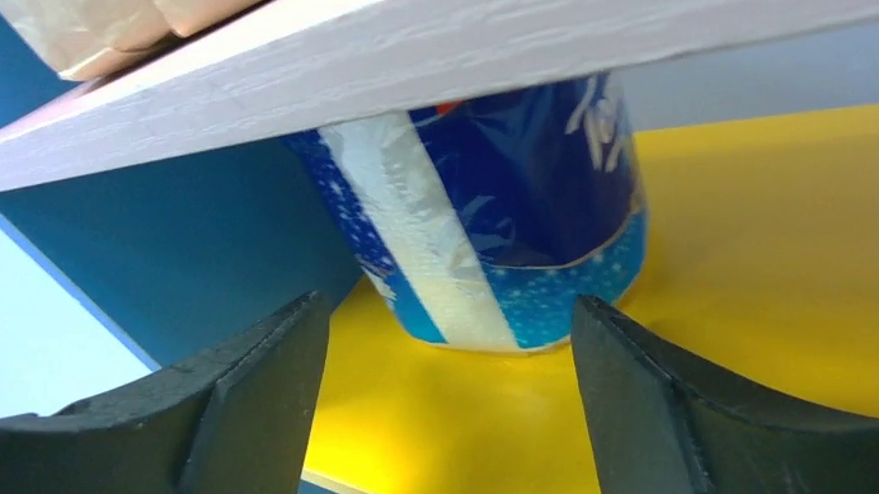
how much to nudge the hand left or right for the yellow board at 822,281
Answer: Roughly 4 inches to the right.
What distance is the yellow board at 822,281 from the camera at?
Answer: Roughly 6 inches.
